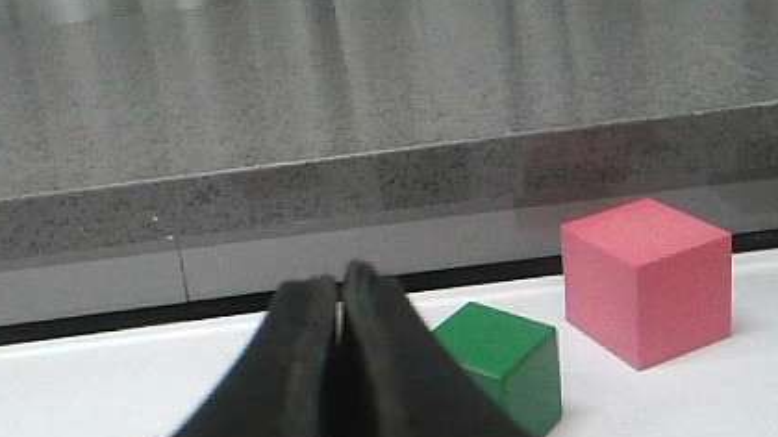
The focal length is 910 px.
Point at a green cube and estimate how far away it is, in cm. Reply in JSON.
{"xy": [506, 349], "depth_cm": 41.0}
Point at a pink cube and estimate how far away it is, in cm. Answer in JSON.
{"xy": [645, 265], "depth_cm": 44.7}
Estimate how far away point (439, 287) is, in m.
0.577
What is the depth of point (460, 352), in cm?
41.2
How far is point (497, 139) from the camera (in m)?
0.535
